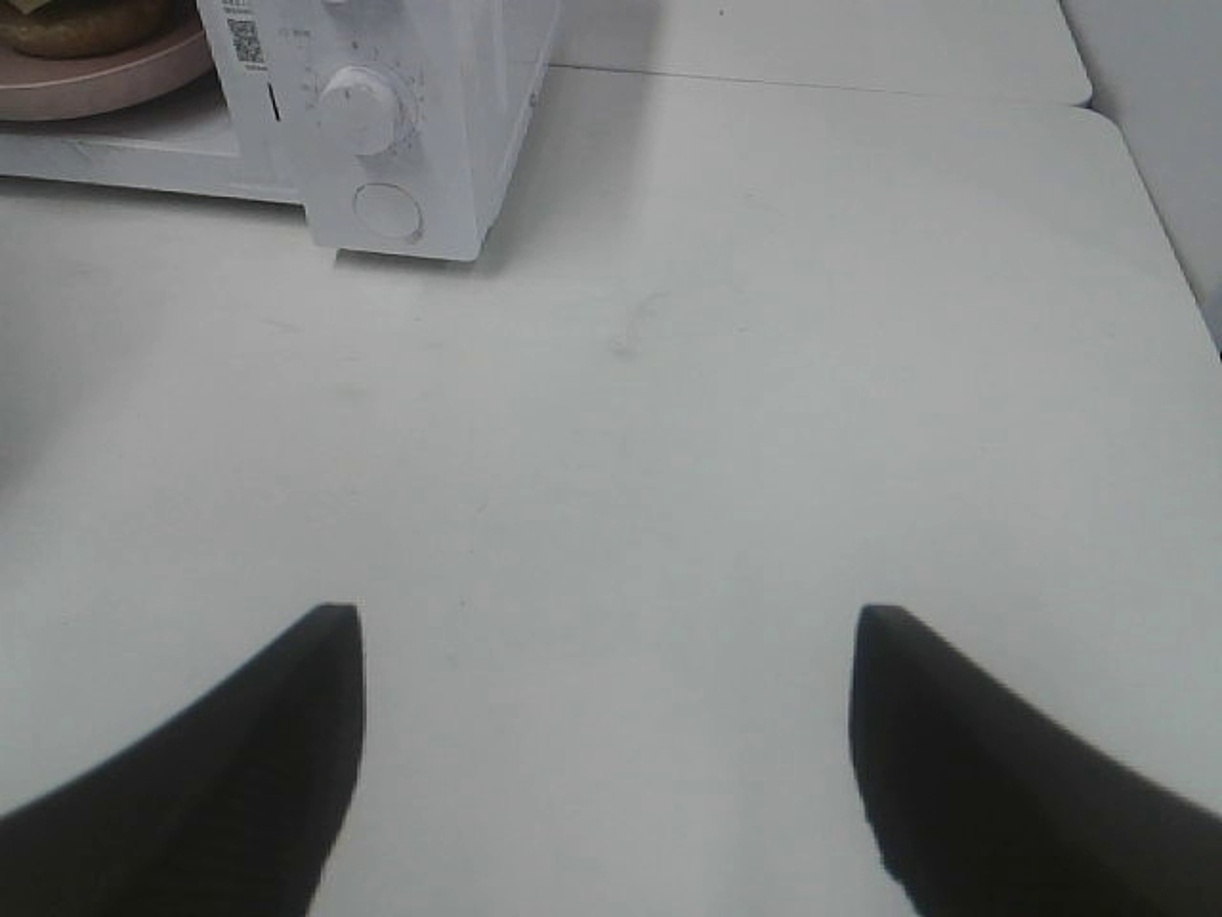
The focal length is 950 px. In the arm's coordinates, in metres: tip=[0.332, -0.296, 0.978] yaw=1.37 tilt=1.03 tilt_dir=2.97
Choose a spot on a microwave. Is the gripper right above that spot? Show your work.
Microwave: at (430, 115)
Where the gripper would land: below the picture
Gap right in the picture ≈ -0.088 m
Gap up in the picture ≈ 0.348 m
Picture right, in the arm's axes = (cos(yaw), sin(yaw)) = (cos(1.37), sin(1.37)) = (0.199, 0.980)
Picture up, in the arm's axes = (-sin(yaw), cos(yaw)) = (-0.980, 0.199)
Move = gap right × picture right + gap up × picture up = -0.088 × (0.199, 0.980) + 0.348 × (-0.980, 0.199) = (-0.359, -0.017) m
Target = tip + move = (0.332, -0.296) + (-0.359, -0.017) = (-0.027, -0.313) m
Distance to move = √((-0.359)² + (-0.017)²) = 0.359 m
Lined up (within 0.02 m)? 0.359 ≥ 0.02, so no
